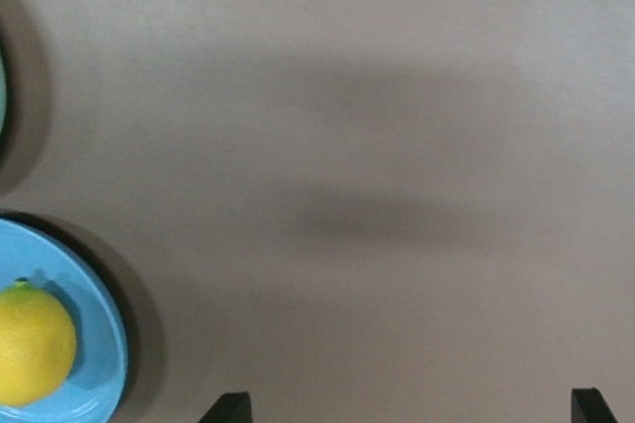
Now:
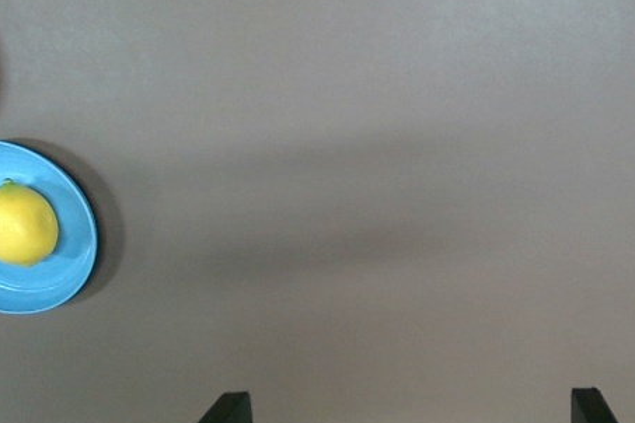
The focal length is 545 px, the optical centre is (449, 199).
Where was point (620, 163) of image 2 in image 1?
out of view
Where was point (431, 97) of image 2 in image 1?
out of view
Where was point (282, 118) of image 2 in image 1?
[432, 288]
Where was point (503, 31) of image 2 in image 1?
out of view
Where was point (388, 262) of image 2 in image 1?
out of view
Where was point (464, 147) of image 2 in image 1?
out of view
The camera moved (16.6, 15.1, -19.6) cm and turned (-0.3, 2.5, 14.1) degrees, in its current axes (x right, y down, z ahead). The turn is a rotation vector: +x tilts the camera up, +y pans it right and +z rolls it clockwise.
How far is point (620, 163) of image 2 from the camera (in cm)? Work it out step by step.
Match in image 1: out of view, so can't triangulate
Depth by eye ≈ 59.1 cm
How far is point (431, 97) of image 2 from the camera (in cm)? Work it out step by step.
Match in image 1: out of view, so can't triangulate
Depth by eye ≈ 57.4 cm
